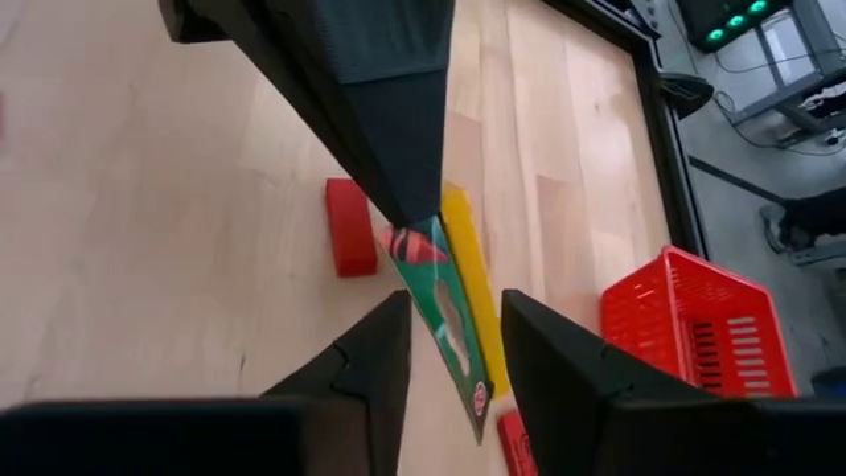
To grasp the red eraser at column 350, row 229, the gripper must open about 0.8 in.
At full length, the red eraser at column 350, row 229 measures close to 2.0 in.
The camera depth at the small red basket at column 689, row 316 is 12.5 in.
